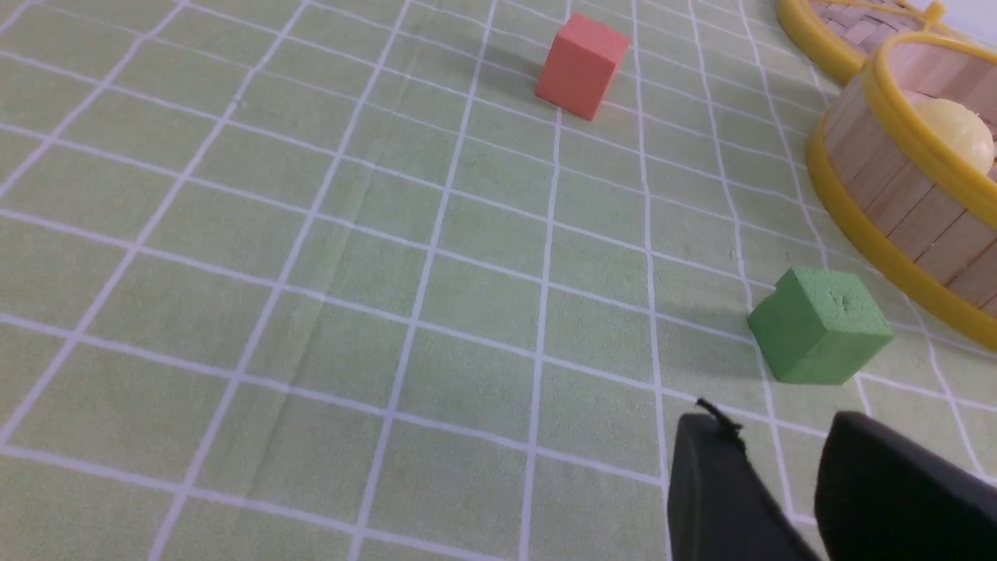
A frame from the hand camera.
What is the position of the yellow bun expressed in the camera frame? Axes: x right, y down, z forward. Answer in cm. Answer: (24.2, -9.0, 37.8)
